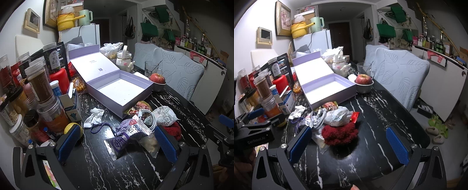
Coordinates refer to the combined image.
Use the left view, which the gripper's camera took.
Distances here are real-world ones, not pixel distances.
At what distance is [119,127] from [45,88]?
0.231 meters

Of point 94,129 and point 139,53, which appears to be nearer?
point 94,129

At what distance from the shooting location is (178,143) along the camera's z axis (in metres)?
0.064

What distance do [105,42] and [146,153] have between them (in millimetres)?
4082

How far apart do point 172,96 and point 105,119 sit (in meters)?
0.351

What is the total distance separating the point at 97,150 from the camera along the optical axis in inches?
8.47

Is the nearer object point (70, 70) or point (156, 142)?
point (156, 142)

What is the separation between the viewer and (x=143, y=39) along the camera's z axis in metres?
1.674

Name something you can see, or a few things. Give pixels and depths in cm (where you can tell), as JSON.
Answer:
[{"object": "white patterned pouch", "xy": [164, 116], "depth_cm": 20.8}, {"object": "purple snack packet", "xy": [124, 139], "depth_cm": 18.8}, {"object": "yellow ball", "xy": [68, 128]}, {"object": "blue lanyard", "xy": [100, 127], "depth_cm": 27.6}, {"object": "small carton", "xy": [71, 105], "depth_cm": 25.0}, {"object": "purple cloth", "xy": [123, 125], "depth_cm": 24.9}]

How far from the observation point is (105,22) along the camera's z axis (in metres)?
2.749

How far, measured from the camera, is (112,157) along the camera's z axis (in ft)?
0.658

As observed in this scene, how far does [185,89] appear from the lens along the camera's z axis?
0.490 m

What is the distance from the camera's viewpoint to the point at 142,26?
1435 mm

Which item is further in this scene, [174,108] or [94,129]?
[174,108]

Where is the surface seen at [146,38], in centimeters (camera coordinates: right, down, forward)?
(68.0, -140.8, 166.2)

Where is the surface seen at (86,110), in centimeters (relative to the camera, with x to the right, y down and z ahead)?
(-12.1, 4.5, 34.0)

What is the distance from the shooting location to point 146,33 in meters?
1.503

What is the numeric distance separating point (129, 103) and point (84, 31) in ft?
3.471
